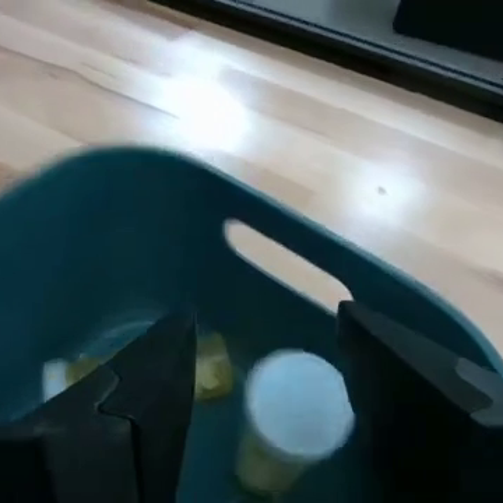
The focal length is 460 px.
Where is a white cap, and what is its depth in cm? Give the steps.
Position in the image: (295, 410)
Opposite edges: (299, 351), (299, 461)
Size in the image = 461 - 351 = 110 px
Physical size ≈ 2.8 cm
Depth = focal length × physical size / size in the image = 460 × 2.8 / 110 = 11.7 cm
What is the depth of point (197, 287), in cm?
17.4
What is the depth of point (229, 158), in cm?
28.0
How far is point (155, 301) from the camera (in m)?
0.19
